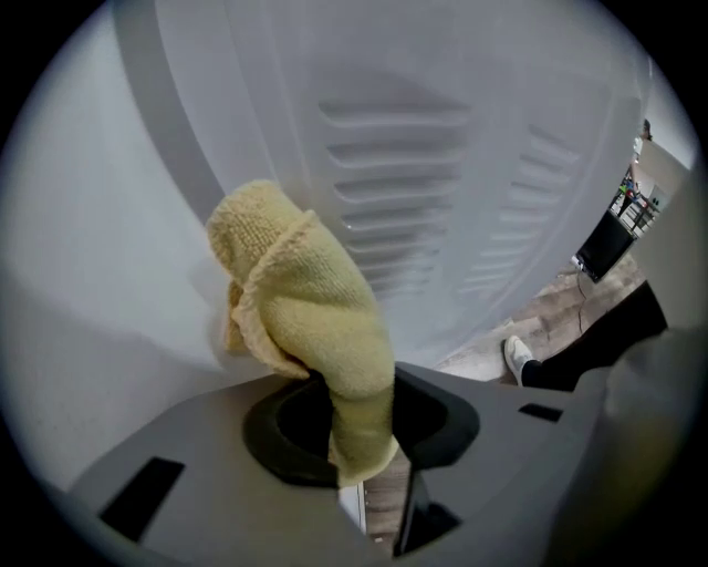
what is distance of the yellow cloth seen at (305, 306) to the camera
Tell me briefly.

It's about 6.2 centimeters away.

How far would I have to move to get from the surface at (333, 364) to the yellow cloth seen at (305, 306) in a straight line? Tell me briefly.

About 2.6 centimeters.

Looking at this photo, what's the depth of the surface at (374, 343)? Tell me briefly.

6.9 centimeters, roughly.

